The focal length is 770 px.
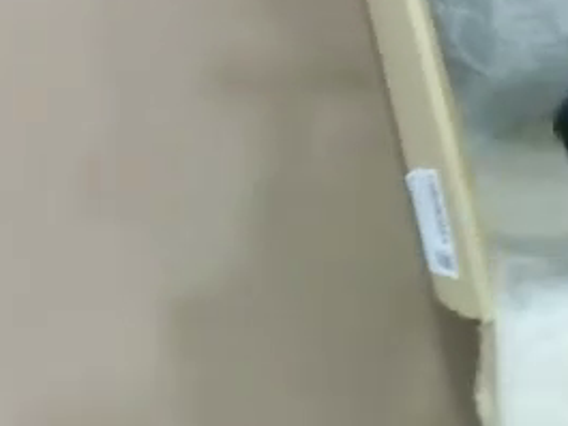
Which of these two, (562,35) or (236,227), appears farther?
(236,227)

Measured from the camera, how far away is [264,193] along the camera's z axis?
1.376 feet

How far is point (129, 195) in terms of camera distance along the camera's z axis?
16.58 inches

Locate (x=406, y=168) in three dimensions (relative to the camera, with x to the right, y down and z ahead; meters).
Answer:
(0.065, -0.025, 0.416)

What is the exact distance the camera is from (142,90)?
1.378ft

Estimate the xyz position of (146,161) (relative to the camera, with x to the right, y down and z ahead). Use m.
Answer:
(-0.075, -0.029, 0.421)

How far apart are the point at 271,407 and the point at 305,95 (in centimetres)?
17.4

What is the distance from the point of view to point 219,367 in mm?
422

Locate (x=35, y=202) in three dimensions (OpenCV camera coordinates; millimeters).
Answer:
(-139, -9, 422)

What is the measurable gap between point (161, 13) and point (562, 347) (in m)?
0.272

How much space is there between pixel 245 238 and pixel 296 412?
101 mm

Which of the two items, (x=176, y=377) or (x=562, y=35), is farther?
(x=176, y=377)

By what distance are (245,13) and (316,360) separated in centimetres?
19.5

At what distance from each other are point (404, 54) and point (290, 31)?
0.312 feet

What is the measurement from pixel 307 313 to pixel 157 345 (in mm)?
86

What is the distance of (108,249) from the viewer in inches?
16.61

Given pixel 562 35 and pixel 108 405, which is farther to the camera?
pixel 108 405

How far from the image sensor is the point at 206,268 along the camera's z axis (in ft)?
1.381

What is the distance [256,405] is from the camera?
42.2 centimetres

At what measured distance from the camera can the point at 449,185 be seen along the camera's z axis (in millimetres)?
309

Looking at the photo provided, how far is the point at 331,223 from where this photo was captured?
1.374 ft
